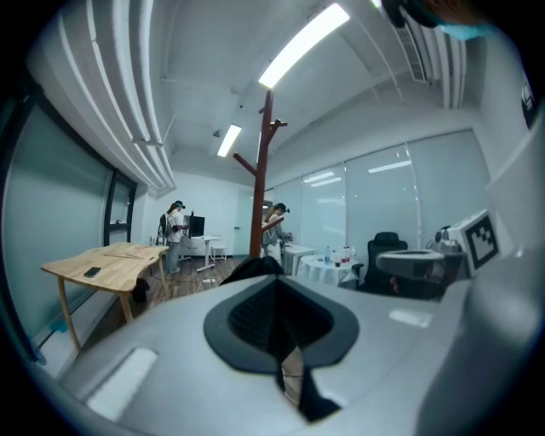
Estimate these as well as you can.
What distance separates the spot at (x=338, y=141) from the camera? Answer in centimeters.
238 centimeters.
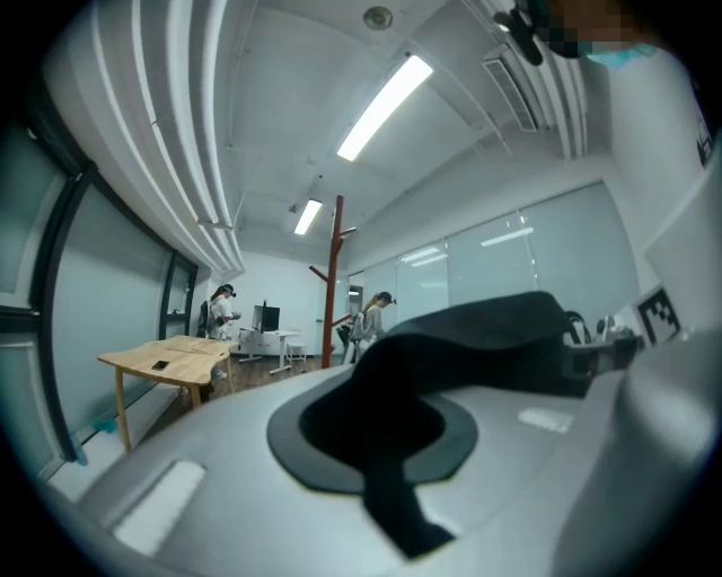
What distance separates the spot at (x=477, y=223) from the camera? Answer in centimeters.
213 centimeters.
